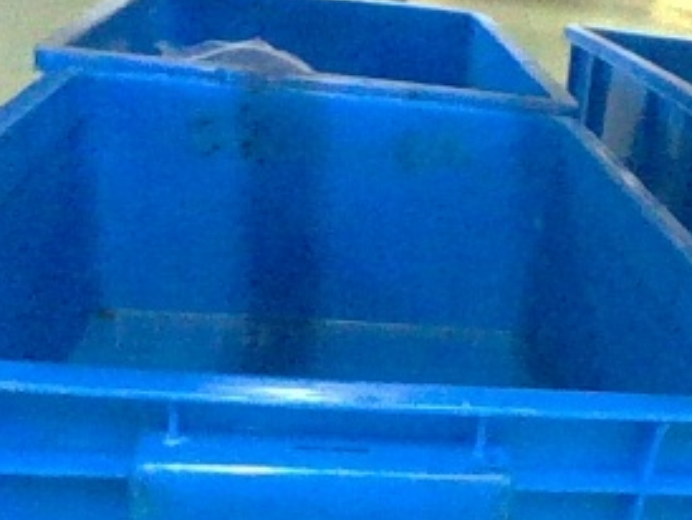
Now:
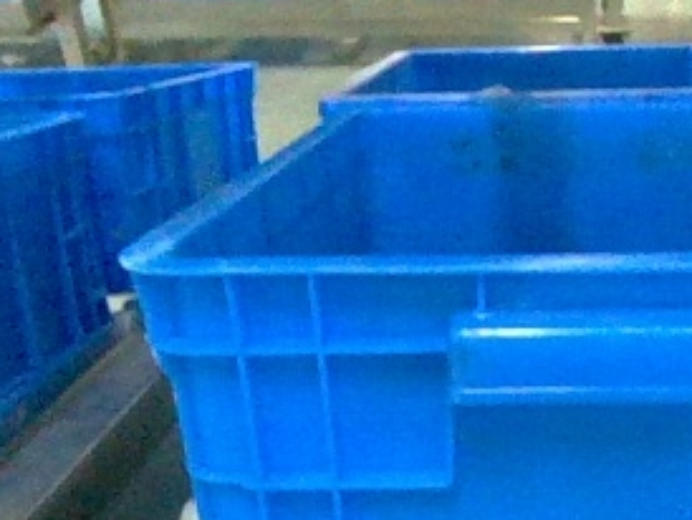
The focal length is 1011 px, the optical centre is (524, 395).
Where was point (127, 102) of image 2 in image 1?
out of view
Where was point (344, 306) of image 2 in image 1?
[3, 419]
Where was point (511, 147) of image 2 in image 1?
[257, 132]
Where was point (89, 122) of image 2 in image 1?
out of view
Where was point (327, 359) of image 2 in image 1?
out of view
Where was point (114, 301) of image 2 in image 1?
out of view
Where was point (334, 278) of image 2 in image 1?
out of view
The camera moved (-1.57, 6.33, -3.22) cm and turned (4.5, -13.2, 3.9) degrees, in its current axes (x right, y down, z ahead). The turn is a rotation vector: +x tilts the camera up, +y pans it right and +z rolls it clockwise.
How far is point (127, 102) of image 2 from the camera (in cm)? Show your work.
Match in image 1: out of view, so can't triangulate
Depth by eye ≈ 78.7 cm
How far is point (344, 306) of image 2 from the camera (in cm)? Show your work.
Match in image 1: (3, 419)
Lens distortion: small
Without the rotation = (3, 419) rotated by (-4.5, 13.2, -3.9) degrees = (274, 519)
Disparity in y = 519 - 306 = 213 px
Pixels from centre = 519 - 395 = 124 px
Depth = (focal length · move down - pixels from centre · move ahead) / disparity = (1011 · 6.33 - 124 · (-3.22)) / 213 = (6399.63 - (-399.28)) / 213 = 6798.91 / 213 = 31.9 cm
